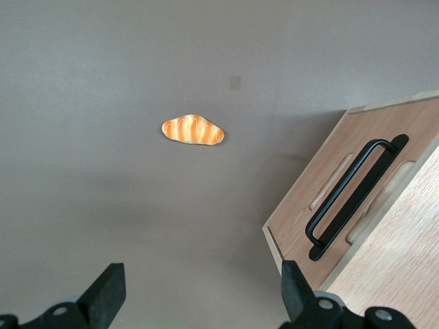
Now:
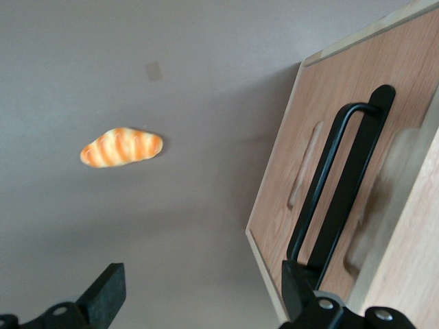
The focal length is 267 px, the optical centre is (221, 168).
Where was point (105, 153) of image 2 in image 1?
[181, 130]
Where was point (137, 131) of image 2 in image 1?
[208, 121]
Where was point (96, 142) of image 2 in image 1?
[177, 120]
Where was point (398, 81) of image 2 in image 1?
[412, 133]
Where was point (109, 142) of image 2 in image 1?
[187, 122]
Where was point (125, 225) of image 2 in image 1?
[171, 190]
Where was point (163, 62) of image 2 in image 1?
[244, 79]
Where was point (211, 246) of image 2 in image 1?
[231, 230]
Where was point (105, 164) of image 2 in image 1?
[178, 138]
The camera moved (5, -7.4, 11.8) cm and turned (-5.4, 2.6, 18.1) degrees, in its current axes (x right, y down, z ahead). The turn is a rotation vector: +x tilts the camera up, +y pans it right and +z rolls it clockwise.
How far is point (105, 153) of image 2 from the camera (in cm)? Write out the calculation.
Match in image 1: (181, 130)
Lens distortion: small
With the camera's turn undone = (181, 130) rotated by (5.4, -2.6, -18.1) degrees = (154, 121)
Disparity in x = 154 - 105 = 49 px
Pixels from centre = 154 - 221 = -67 px
Depth = (focal length · move right - pixels from centre · move ahead) / disparity = (267 · 5 - (-67) · 11.8) / 49 = (1335 - (-790.6)) / 49 = 2125.6 / 49 = 43.4 cm
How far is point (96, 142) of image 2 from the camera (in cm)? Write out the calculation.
Match in image 1: (177, 120)
Lens distortion: small
With the camera's turn undone = (177, 120) rotated by (5.4, -2.6, -18.1) degrees = (147, 112)
Disparity in x = 147 - 96 = 51 px
Pixels from centre = 147 - 221 = -74 px
Depth = (focal length · move right - pixels from centre · move ahead) / disparity = (267 · 5 - (-74) · 11.8) / 51 = (1335 - (-873.2)) / 51 = 2208.2 / 51 = 43.3 cm
